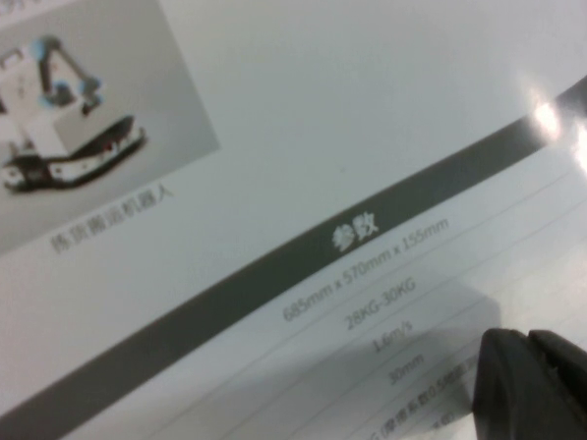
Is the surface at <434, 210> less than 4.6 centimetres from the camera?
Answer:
No
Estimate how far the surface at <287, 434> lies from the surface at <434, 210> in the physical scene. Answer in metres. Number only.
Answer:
0.049
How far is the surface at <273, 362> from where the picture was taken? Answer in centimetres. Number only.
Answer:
9.7
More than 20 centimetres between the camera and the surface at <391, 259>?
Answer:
No
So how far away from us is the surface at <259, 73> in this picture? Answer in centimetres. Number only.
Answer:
9.2
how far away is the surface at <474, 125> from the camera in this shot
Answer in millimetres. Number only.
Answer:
117
